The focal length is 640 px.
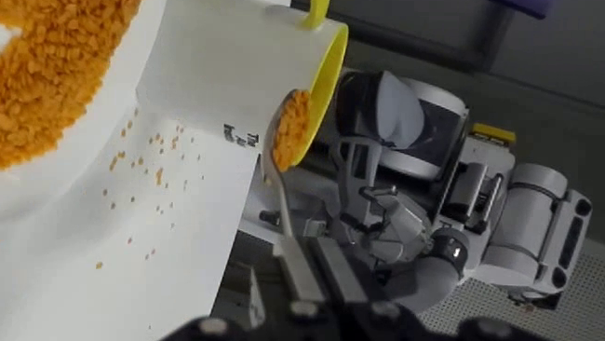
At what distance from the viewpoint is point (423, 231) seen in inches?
47.08

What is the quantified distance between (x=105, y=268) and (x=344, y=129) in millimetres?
1196

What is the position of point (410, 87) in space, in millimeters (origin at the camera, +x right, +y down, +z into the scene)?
(285, -225, 1838)

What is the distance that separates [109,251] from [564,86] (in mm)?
2652

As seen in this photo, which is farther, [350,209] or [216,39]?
[350,209]

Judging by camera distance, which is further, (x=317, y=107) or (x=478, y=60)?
(x=478, y=60)

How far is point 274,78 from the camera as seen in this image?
12.76 inches

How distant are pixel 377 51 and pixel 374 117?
1269mm

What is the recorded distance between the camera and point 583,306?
102.03 inches

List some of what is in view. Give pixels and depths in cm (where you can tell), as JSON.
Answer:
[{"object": "yellow-handled mug", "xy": [232, 57], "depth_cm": 32.8}, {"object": "spoon", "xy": [277, 182]}]

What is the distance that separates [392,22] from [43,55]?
267.8 cm

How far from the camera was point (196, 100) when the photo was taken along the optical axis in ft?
1.11

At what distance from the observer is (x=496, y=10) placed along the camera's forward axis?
271.4 centimetres

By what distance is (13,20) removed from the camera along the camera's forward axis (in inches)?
8.19

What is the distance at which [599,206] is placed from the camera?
260.8 cm

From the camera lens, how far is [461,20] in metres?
2.76

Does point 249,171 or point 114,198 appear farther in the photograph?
point 249,171

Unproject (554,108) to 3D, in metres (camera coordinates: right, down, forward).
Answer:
(0.949, -0.234, 2.711)
